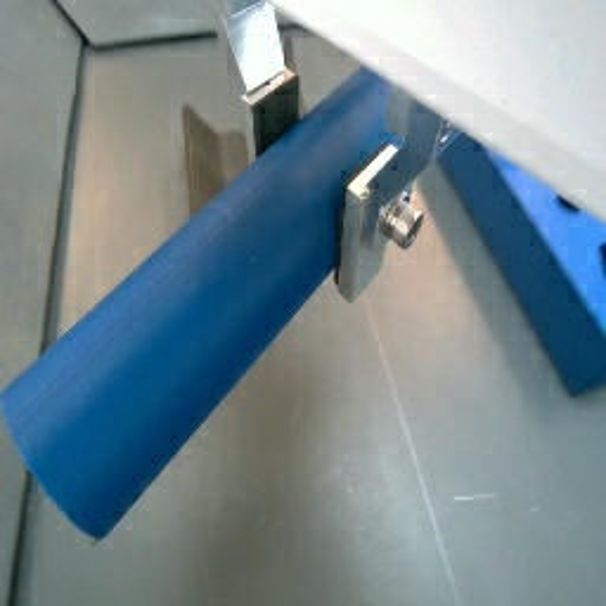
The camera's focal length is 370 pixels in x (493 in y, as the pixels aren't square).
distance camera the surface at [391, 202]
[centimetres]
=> 11.2 cm.
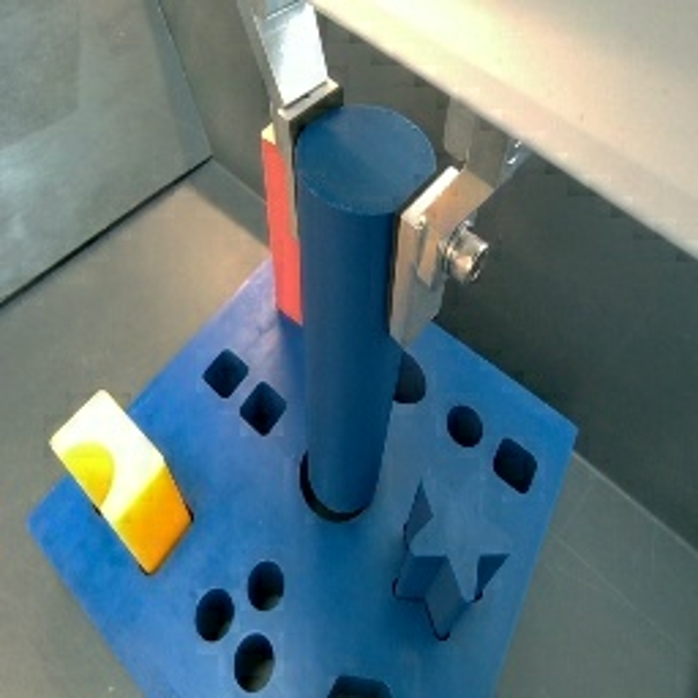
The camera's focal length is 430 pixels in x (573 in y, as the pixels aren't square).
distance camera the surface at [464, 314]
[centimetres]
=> 34.0 cm.
